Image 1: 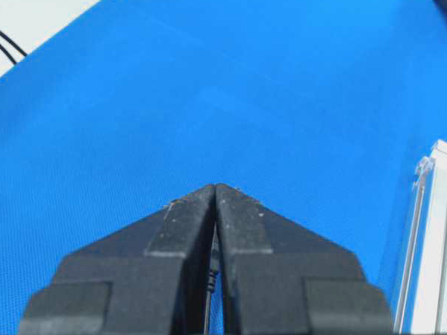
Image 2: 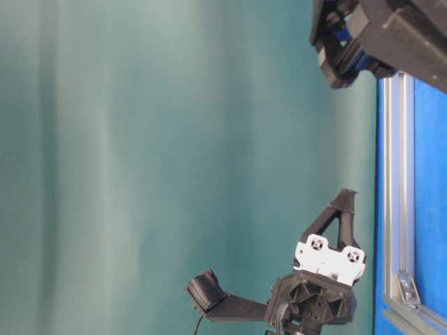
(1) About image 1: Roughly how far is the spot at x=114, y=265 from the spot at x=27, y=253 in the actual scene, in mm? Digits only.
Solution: 180
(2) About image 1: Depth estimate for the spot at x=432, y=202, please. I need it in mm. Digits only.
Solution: 288
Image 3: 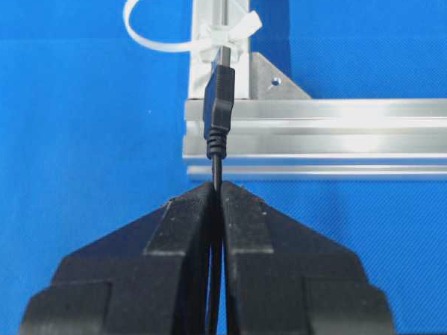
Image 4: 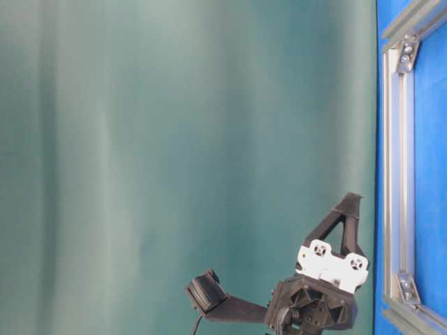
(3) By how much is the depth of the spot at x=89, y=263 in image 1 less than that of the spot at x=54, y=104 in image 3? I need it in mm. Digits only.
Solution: 188
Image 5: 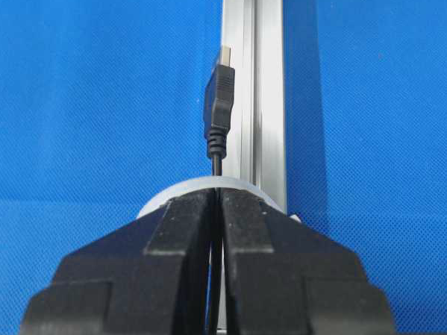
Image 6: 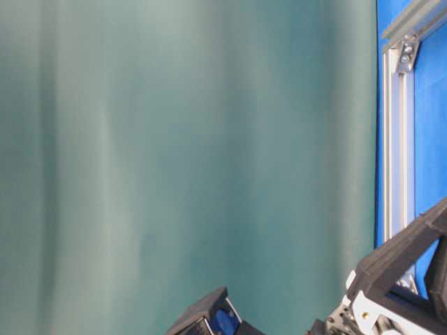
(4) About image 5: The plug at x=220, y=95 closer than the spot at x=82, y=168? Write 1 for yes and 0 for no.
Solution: 1
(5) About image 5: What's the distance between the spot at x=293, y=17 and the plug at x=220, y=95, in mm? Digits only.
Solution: 140
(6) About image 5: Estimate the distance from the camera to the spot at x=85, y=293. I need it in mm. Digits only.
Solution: 70
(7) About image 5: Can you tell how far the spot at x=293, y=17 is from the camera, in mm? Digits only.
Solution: 283
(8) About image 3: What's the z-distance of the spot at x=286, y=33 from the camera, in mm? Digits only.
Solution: 280
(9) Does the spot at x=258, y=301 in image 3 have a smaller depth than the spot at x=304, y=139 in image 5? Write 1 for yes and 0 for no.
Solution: 1
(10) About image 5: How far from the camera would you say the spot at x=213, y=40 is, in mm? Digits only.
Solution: 276
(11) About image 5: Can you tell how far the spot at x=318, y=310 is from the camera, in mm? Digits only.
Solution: 68
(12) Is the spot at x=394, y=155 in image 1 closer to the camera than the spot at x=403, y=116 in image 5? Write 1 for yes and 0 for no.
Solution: 0
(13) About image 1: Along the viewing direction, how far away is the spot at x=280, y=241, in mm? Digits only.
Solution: 89
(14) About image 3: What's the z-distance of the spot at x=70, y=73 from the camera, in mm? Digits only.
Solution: 274
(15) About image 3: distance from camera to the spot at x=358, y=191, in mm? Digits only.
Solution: 235
